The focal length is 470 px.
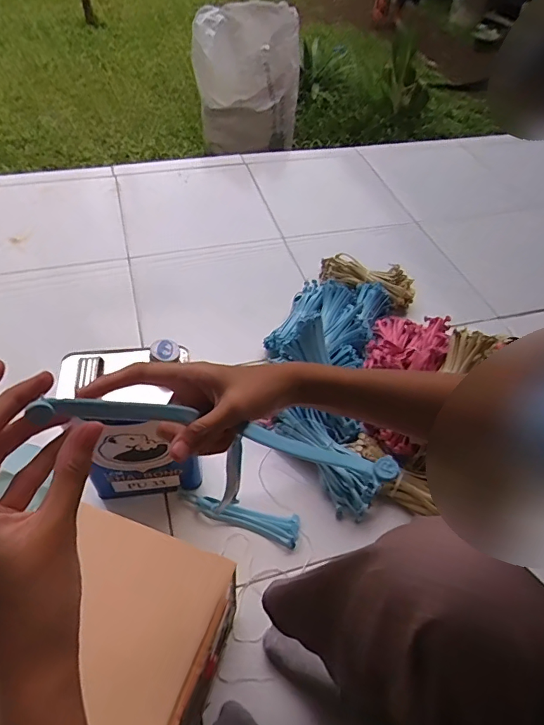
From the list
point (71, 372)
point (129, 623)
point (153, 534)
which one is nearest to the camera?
point (129, 623)

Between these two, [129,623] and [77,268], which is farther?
[77,268]

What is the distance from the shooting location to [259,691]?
23.29 inches

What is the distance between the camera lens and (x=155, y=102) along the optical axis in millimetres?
2150

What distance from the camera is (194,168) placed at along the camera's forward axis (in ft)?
4.347

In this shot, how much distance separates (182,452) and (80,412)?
74 mm

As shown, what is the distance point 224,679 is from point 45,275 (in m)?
0.927

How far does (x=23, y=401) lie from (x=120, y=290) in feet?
3.133

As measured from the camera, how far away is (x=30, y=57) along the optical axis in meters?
2.288

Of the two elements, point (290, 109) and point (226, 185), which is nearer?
point (226, 185)

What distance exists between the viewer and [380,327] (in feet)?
3.041

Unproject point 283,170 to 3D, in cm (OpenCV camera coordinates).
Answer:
(3.6, -62.9, 152.4)

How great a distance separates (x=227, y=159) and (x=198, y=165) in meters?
0.109

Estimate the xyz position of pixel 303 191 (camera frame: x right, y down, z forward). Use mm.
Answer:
(108, -588, 1603)

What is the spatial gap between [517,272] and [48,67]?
7.567ft

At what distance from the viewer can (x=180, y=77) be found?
2.288 m

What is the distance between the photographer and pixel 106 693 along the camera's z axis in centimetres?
37.3

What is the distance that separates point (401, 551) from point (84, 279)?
1.018 m

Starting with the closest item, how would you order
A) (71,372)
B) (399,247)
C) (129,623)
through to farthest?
(129,623) < (71,372) < (399,247)

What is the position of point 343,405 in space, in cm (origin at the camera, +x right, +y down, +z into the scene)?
(5.6, 3.4, 36.7)

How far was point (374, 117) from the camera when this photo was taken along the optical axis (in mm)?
2002

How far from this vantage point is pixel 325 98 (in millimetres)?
1999

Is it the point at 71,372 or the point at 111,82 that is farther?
the point at 111,82
